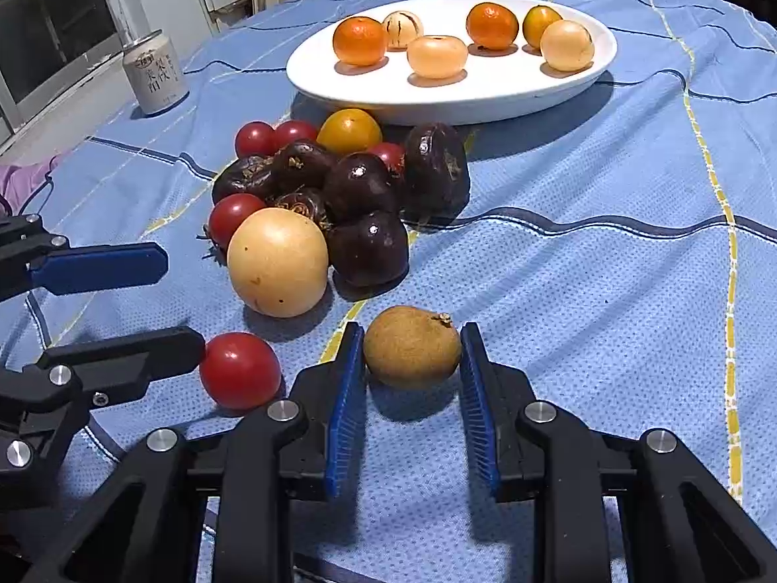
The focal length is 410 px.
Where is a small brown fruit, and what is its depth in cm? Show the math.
Pixel: (412, 345)
Edges: (363, 347), (461, 347)
Size in pixels = 461 - 363 = 98 px
Real size ≈ 2.8 cm
Depth = focal length * real size / size in pixels = 410 * 2.8 / 98 = 11.7 cm
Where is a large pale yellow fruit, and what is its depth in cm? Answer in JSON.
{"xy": [277, 269], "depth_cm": 13.8}
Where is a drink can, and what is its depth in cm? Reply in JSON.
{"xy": [155, 76], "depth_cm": 36.6}
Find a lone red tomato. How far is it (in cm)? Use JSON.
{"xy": [241, 370], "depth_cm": 12.1}
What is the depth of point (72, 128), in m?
0.966
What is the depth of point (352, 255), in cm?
15.6
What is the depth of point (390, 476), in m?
0.107
